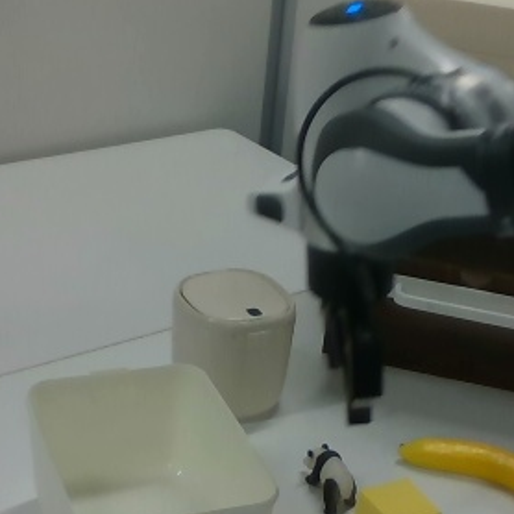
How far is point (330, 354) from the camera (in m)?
1.050
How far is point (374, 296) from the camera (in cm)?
92.4
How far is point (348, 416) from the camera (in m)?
0.978
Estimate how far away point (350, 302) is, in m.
0.923
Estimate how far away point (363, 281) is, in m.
0.912
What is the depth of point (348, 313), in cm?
92.9
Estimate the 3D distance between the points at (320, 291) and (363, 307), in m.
0.038
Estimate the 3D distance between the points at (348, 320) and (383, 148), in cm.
23.6
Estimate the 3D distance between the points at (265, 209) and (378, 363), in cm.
15.7
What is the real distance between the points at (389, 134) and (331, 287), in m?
0.219
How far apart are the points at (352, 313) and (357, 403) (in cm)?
8.2
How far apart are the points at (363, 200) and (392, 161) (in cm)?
3.2
